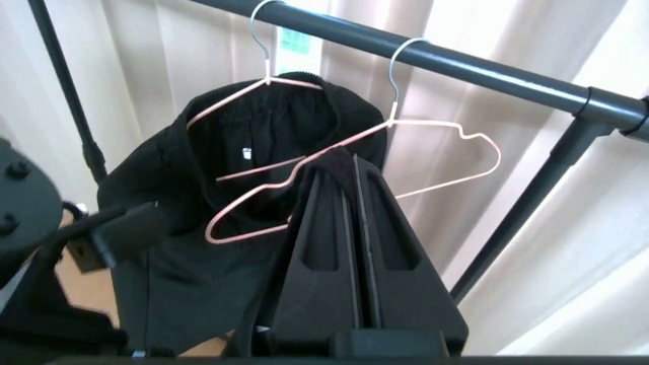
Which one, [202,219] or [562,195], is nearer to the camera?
[202,219]

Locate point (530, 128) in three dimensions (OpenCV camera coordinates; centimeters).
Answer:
(32.0, -8.9, 50.7)

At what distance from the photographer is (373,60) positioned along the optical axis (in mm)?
603

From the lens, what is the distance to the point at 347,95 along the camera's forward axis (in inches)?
19.86

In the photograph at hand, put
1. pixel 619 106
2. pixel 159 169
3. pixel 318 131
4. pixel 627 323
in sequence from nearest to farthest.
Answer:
pixel 619 106 → pixel 159 169 → pixel 318 131 → pixel 627 323

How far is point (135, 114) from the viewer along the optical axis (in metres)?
0.88

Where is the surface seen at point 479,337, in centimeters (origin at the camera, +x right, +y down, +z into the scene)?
(42.1, 41.3, 88.9)

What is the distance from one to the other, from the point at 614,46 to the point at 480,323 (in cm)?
71.7

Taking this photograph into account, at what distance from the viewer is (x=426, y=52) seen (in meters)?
0.32

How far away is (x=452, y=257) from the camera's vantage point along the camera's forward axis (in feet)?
2.36

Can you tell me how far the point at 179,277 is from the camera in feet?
1.77

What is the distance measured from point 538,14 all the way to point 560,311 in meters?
0.60

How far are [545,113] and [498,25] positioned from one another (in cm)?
14.8

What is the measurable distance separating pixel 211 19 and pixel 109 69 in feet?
1.20

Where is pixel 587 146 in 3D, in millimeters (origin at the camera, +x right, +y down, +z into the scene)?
(247, -37, 306)

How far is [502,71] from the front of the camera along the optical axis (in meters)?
0.30

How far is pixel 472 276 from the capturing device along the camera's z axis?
459mm

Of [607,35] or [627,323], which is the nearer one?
[607,35]

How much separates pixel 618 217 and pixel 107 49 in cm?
110.5

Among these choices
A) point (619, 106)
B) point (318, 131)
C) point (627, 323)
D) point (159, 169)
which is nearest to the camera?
point (619, 106)

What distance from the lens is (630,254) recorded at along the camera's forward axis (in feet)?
1.84

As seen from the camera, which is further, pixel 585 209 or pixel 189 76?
pixel 189 76

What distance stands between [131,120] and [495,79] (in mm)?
925
